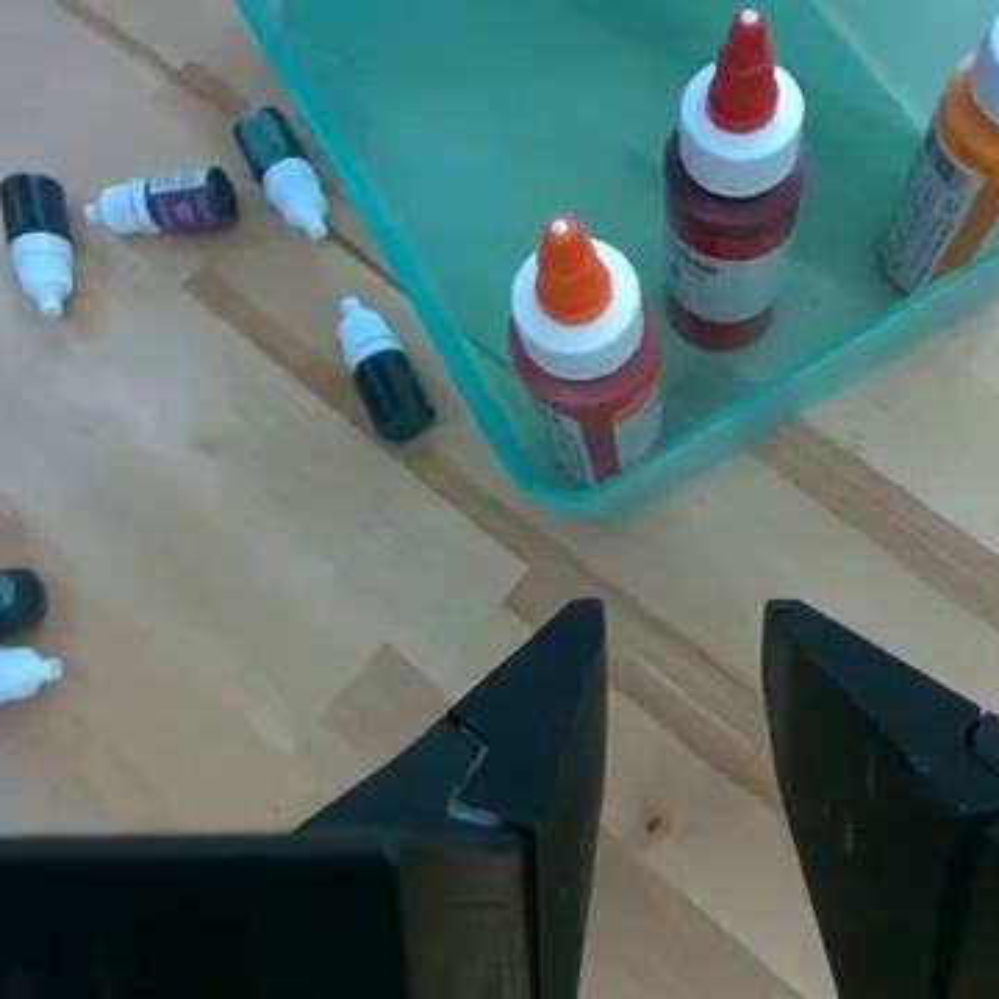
**Question:** From the camera's view, to reach the red-capped bottle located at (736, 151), which way must the orange cap located at (570, 267) travel horizontally?
**Answer:** right

**Question:** In image coordinates, is the red-capped bottle located right or left of the translucent teal bin located at (489, 106)?
**Answer:** right

**Question:** In the camera frame, which vertical direction should the end effector take to move away from the orange cap located at (570, 267): up or down?
**Answer:** down

**Question:** Relative to the camera, is the translucent teal bin located at (489, 106) closer or farther than the red-capped bottle?
**Answer:** farther

**Question:** Does the orange cap located at (570, 267) lie farther from the camera than the translucent teal bin located at (489, 106), or closer to it?
**Answer:** closer

**Question:** Moving the orange cap located at (570, 267) toward the translucent teal bin located at (489, 106): up or down, as seen in the picture?
**Answer:** up

**Question:** In the photo, which way is away from the red-capped bottle for the gripper, vertically speaking?
**Answer:** down

